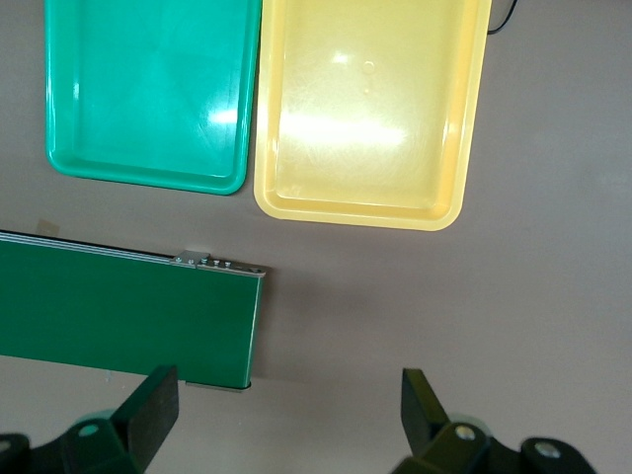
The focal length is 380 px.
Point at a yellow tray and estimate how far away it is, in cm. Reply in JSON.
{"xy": [369, 81], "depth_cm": 48.2}
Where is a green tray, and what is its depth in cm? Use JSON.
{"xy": [150, 78], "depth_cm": 48.2}
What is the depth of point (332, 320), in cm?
53.9
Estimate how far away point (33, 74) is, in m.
0.482
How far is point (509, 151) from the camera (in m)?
0.497
